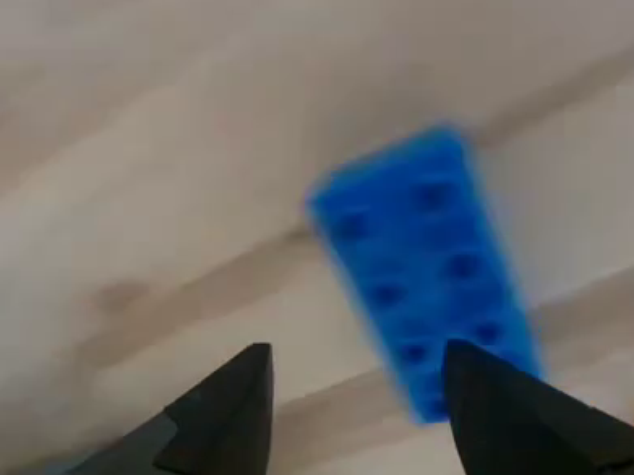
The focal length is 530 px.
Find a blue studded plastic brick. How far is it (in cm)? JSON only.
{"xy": [404, 224], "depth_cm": 11.3}
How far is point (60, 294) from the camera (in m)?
0.167
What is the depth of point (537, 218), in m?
0.130
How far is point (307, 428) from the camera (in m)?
0.177
